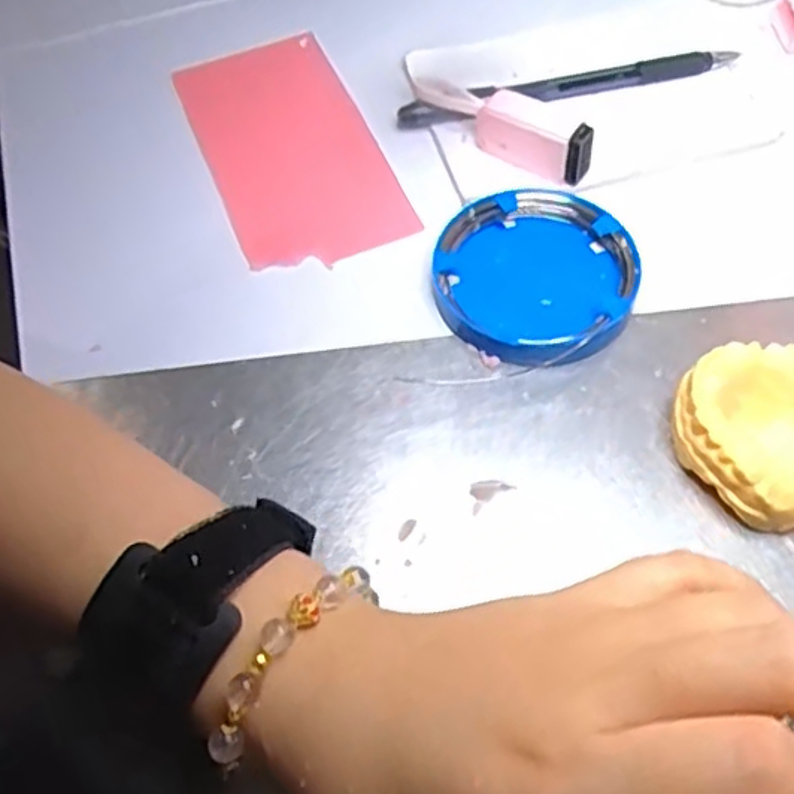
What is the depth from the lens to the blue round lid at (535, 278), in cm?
33.6
